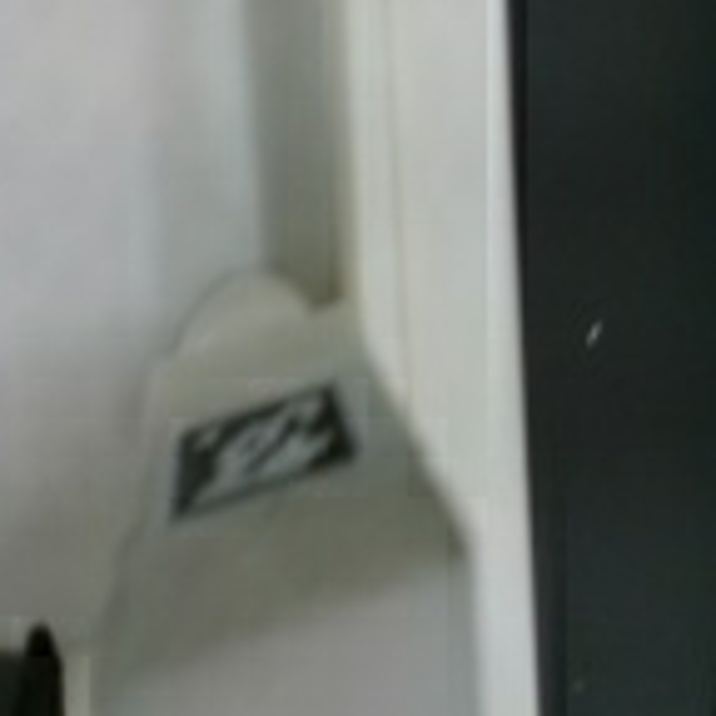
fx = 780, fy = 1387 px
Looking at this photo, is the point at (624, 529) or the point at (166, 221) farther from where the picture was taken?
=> the point at (624, 529)
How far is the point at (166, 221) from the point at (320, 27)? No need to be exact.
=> 4 cm
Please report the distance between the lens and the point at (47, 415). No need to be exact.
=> 15 cm
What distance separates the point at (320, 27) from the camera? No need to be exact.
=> 15 cm
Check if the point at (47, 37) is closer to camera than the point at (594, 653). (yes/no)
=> yes
